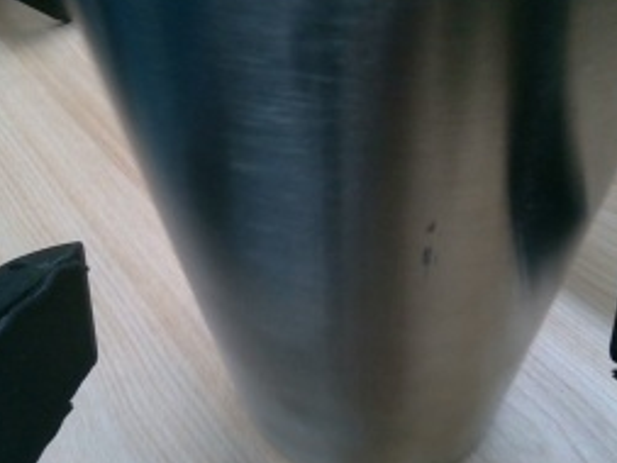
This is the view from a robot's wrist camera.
Input: Give the depth of the cup at (x=362, y=169) relative to the camera. Answer in a sentence.
Output: Its depth is about 6.8 cm.
Input: Give the depth of pixel (x=315, y=274) relative to the camera. Answer in a sentence.
Output: Its depth is about 8.5 cm.
Input: Give the depth of pixel (x=84, y=125) relative to the camera. Answer in a sentence.
Output: Its depth is about 26.7 cm.
Input: Give the depth of pixel (x=213, y=415) relative to the camera. Answer in a sentence.
Output: Its depth is about 16.7 cm.
Input: Give the depth of pixel (x=425, y=347) relative to the camera. Answer in a sentence.
Output: Its depth is about 10.0 cm.
Input: Give the depth of pixel (x=552, y=452) relative to the camera. Answer in a sentence.
Output: Its depth is about 15.3 cm.
